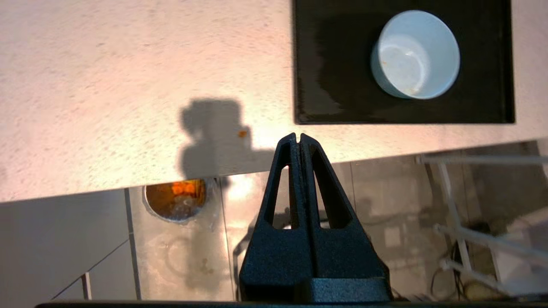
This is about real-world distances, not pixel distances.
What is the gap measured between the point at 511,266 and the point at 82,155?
1.35m

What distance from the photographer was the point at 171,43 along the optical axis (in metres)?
0.38

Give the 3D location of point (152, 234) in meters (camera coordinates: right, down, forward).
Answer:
(-0.497, 0.318, 1.169)

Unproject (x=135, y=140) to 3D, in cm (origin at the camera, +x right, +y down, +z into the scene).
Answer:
(-18.1, -2.4, 37.3)

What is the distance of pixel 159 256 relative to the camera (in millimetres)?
1172

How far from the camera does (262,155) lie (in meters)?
0.40

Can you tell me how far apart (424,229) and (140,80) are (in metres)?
1.42

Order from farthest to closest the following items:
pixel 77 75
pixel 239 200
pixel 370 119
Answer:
pixel 239 200
pixel 370 119
pixel 77 75

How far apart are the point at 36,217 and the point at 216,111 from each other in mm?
474

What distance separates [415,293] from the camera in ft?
4.39

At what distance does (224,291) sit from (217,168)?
3.281 ft

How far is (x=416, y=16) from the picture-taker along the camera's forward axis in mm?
393

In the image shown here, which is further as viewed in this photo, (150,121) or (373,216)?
(373,216)

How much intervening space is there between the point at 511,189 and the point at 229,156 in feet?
5.25

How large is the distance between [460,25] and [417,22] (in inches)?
4.29

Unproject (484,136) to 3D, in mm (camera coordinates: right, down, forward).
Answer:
(357, -36, 465)

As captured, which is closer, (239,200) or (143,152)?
(143,152)

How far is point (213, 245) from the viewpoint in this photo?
3.956ft

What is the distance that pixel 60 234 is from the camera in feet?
2.09

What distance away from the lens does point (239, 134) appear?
39.6 cm

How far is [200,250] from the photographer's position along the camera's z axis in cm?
119.7

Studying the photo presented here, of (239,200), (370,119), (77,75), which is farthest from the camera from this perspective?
(239,200)

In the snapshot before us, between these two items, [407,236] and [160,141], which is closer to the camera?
[160,141]
